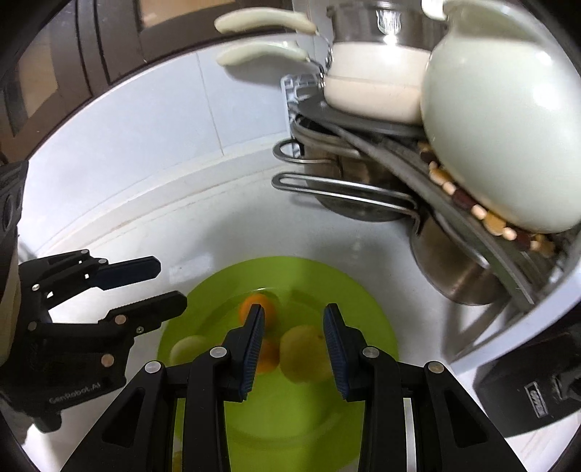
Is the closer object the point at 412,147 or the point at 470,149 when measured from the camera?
the point at 470,149

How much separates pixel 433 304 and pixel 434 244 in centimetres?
6.5

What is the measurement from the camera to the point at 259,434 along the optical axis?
13.7 cm

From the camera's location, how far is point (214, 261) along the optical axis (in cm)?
26.8

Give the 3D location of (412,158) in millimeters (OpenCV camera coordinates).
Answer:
(95, -72, 149)

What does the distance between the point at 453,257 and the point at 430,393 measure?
163 millimetres

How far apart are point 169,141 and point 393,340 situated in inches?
16.21

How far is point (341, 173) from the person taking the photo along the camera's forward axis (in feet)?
0.769

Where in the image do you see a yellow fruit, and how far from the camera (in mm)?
(301,350), 144 mm

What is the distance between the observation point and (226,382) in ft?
0.218

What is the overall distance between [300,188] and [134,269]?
0.174 m

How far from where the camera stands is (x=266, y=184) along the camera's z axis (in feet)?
1.201

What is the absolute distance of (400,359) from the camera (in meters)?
0.171

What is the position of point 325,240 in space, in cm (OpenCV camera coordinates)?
(3.9, -1.2, 27.3)

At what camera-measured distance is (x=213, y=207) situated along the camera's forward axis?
13.37 inches

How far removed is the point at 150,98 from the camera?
0.234 meters

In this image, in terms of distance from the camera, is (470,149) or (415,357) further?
(415,357)

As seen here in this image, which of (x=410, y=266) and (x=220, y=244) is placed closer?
(x=410, y=266)
